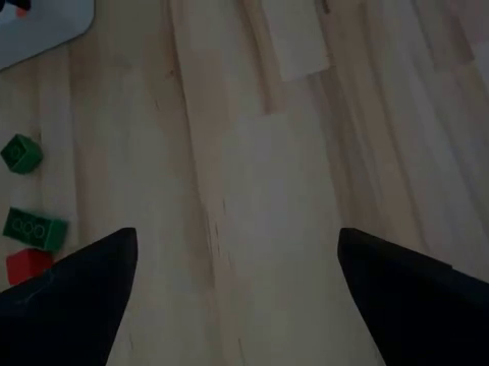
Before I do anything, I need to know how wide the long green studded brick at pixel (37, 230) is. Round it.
3 centimeters
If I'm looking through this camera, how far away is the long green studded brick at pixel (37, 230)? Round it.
33 centimeters
